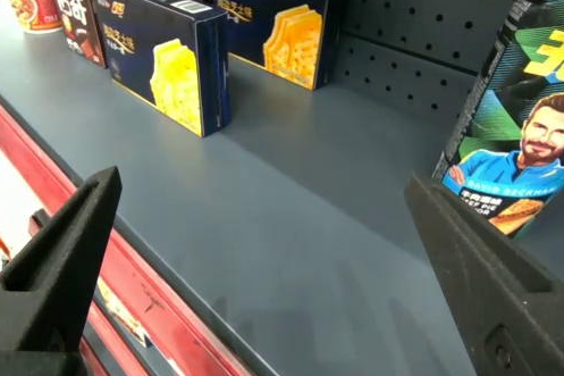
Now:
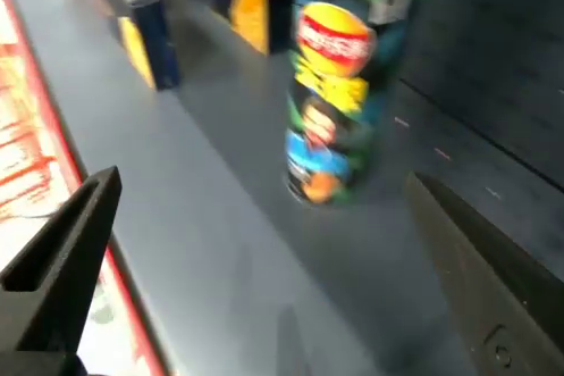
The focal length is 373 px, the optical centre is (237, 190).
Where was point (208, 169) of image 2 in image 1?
[324, 217]
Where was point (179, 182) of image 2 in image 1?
[297, 238]
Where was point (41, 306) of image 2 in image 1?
on the gripper
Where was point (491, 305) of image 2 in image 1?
on the gripper
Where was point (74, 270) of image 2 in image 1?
on the gripper
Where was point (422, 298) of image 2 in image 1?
out of view
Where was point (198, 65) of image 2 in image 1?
[241, 104]
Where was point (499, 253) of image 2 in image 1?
on the gripper
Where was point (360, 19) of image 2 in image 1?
out of view
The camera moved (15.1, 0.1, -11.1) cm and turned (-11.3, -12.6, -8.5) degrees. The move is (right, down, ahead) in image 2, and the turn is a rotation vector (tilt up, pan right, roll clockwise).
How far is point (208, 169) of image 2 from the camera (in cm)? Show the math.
Same point in image 1: (324, 217)
Lens distortion: small
With the camera's turn undone = (324, 217) rotated by (11.3, 12.6, 8.5) degrees = (417, 162)
Shift in x = 417 − 208 = 209 px
Pixels from centre = 417 − 237 = 180 px
Depth = (focal length × move right − pixels from centre × move ahead) / shift = (373 × 15.1 − 180 × (-11.1)) / 209 = (5632.3 − (-1998)) / 209 = 7630.3 / 209 = 36.5 cm
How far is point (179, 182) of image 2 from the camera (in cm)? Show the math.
Same point in image 1: (297, 238)
Lens distortion: small
With the camera's turn undone = (297, 238) rotated by (11.3, 12.6, 8.5) degrees = (382, 180)
Shift in x = 382 − 179 = 203 px
Pixels from centre = 382 − 237 = 145 px
Depth = (focal length × move right − pixels from centre × move ahead) / shift = (373 × 15.1 − 145 × (-11.1)) / 203 = (5632.3 − (-1609.5)) / 203 = 7241.8 / 203 = 35.7 cm
